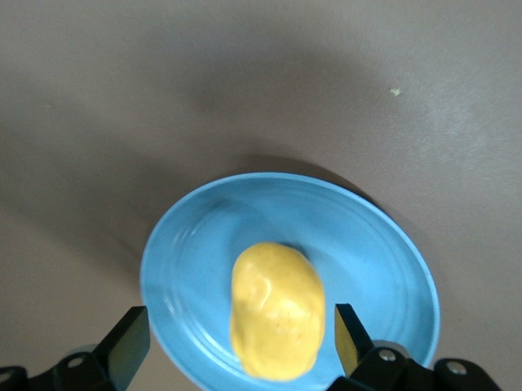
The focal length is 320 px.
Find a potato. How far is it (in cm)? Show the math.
Pixel: (276, 310)
Edge pixels: (231, 310), (325, 313)
Size in the image = sqrt((325 - 231)**2 + (313 - 310)**2) = 94 px
True size ~ 5.5 cm
Depth = focal length * true size / size in the image = 320 * 5.5 / 94 = 18.7 cm
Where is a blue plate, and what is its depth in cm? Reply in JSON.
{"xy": [383, 244], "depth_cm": 19.3}
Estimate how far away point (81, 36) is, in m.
0.20
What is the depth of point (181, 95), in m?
0.20
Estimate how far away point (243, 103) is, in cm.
19.5
